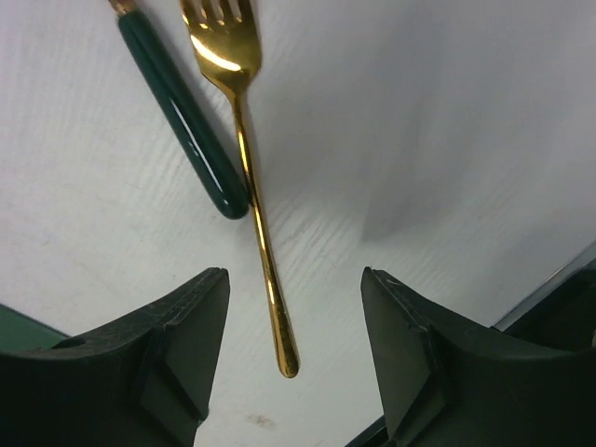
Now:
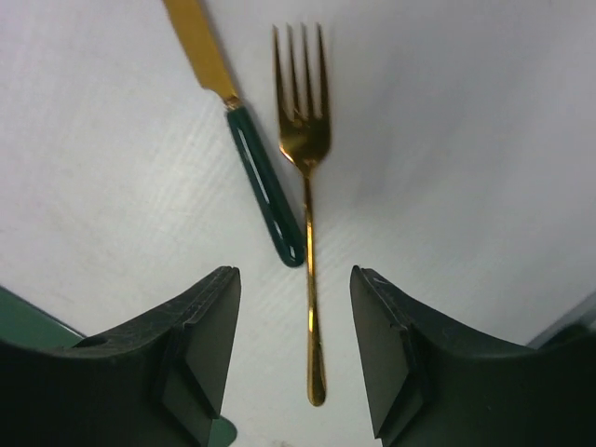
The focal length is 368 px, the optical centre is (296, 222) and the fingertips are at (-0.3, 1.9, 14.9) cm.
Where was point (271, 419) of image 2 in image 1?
[243, 393]
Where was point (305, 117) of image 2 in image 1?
[221, 21]
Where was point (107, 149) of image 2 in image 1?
out of view
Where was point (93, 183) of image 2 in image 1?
out of view
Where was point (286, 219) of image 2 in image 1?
[220, 167]
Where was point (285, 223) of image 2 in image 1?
[220, 172]
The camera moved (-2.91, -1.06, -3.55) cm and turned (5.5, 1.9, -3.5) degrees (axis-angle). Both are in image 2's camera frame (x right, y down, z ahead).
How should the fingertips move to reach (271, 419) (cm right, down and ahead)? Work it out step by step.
Same point in image 1: (243, 393)
Lens distortion: small
With the camera's turn undone = (243, 393) rotated by (-5.5, -1.9, 3.5) degrees = (215, 435)
Disparity in x = 215 - 271 = -56 px
Pixels from centre = 215 - 296 = -81 px
Depth = (focal length * move right - pixels from centre * move ahead) / disparity = (368 * (-2.91) - (-81) * (-3.55)) / (-56) = (-1070.88 - 287.55) / (-56) = -1358.43 / (-56) = 24.3 cm
Right of the camera ≈ -1.6 cm
Down from the camera ≈ 13.2 cm
Offset = (right, down, depth) - fingertips = (-1.6, 13.2, 24.3) - (-0.3, 1.9, 14.9) = (-1.3, 11.3, 9.4) cm
Between the fingers? no
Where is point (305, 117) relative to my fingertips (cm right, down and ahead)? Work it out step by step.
Same point in image 1: (221, 21)
Lens distortion: small
With the camera's turn undone = (221, 21) rotated by (-5.5, -1.9, 3.5) degrees = (223, 59)
Disparity in x = 223 - 305 = -82 px
Pixels from centre = 223 - 296 = -73 px
Depth = (focal length * move right - pixels from centre * move ahead) / disparity = (368 * (-2.91) - (-73) * (-3.55)) / (-82) = (-1070.88 - 259.15) / (-82) = -1330.03 / (-82) = 16.2 cm
Right of the camera = (x - centre x) * depth / focal length = (305 - 296) * 16.2 / 368 = 0.4 cm
Down from the camera = (y - centre y) * depth / focal length = (117 - 222) * 16.2 / 368 = -4.6 cm
Offset = (right, down, depth) - fingertips = (0.4, -4.6, 16.2) - (-0.3, 1.9, 14.9) = (0.7, -6.5, 1.3) cm
Between the fingers? no
